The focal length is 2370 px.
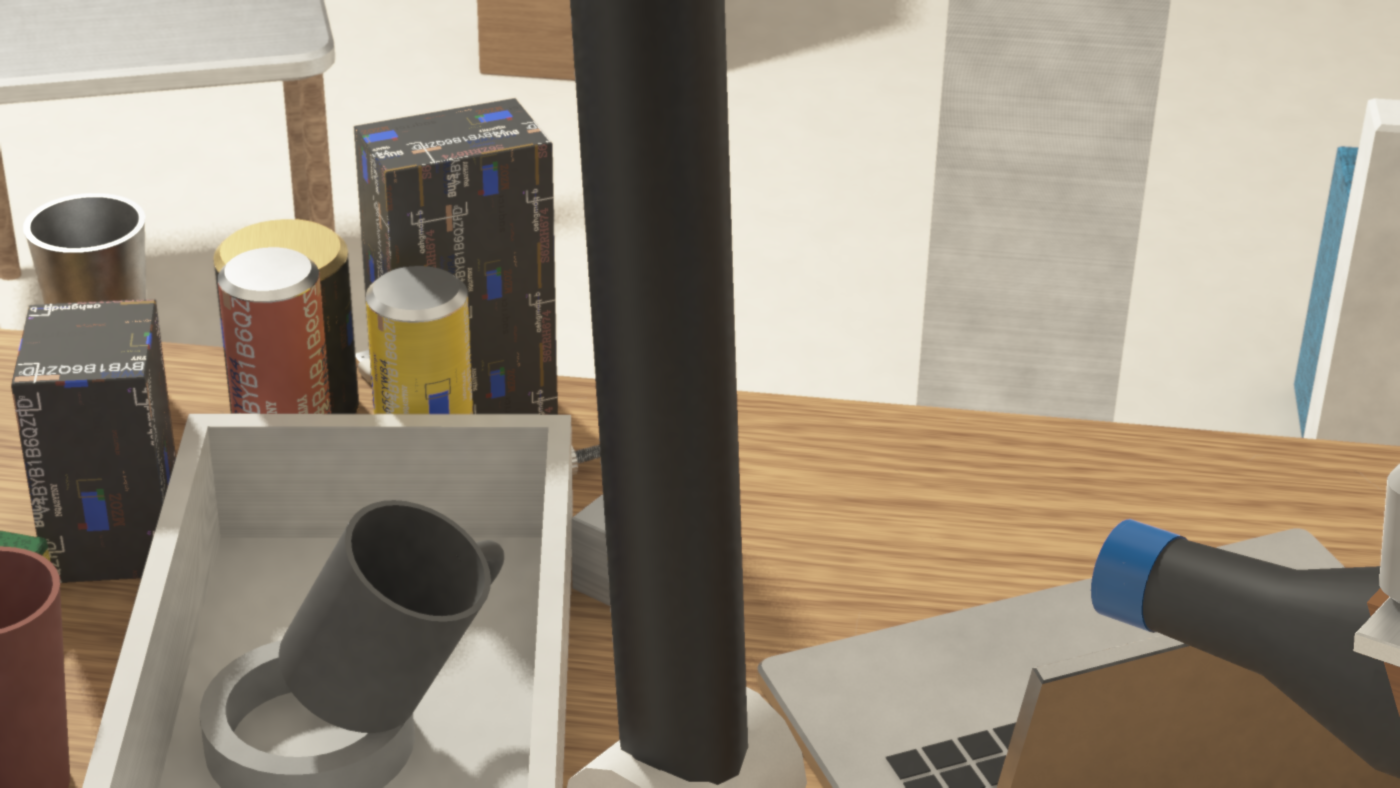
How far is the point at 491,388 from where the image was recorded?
1340 millimetres

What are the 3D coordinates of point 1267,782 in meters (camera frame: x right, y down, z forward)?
(0.238, 0.163, 0.995)

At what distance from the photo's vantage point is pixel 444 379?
1.244 meters

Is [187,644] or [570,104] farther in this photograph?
[570,104]

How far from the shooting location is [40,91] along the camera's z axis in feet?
8.211

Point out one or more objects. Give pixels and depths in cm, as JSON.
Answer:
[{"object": "mug", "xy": [375, 639], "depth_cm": 105.7}, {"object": "box", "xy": [94, 433], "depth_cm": 119.3}]

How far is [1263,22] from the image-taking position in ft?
12.382

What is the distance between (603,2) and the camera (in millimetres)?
717

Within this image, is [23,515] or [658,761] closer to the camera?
[658,761]

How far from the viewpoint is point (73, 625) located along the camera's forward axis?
1.213 m

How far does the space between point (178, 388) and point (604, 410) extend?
65.8 cm

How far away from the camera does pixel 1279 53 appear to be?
367.8 centimetres

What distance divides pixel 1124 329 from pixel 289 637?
1.339 metres

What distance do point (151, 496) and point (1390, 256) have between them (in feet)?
3.241

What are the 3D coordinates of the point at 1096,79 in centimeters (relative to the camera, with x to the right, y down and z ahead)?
(35.9, -28.5, 214.5)

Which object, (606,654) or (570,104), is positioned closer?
(606,654)

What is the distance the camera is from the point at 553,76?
3.551m

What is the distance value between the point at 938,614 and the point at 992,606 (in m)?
0.030
